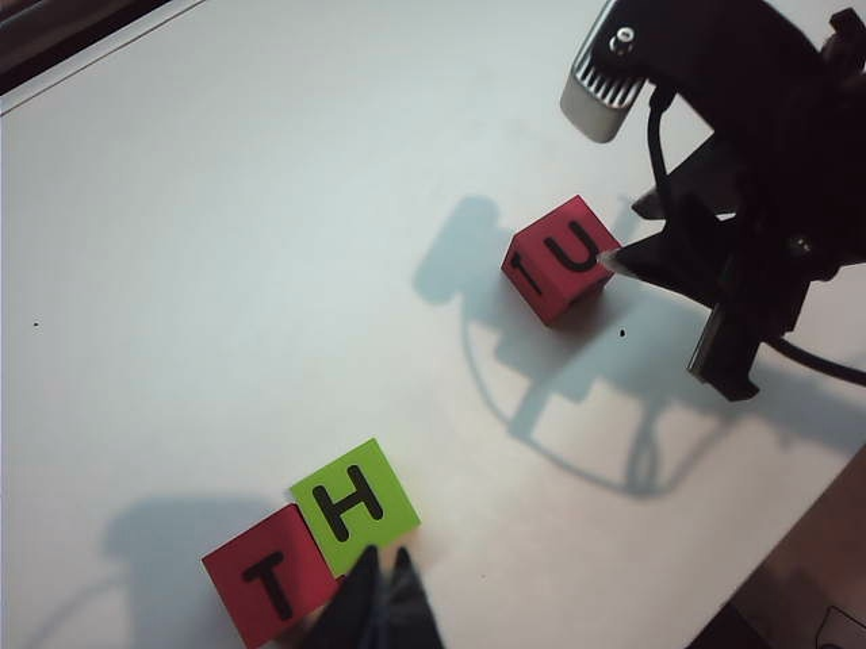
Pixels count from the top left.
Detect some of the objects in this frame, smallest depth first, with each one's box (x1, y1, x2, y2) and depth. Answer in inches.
1. red letter block: [203, 504, 338, 649]; 12.0 in
2. green letter block: [291, 439, 419, 576]; 12.6 in
3. red letter block: [502, 196, 620, 324]; 14.5 in

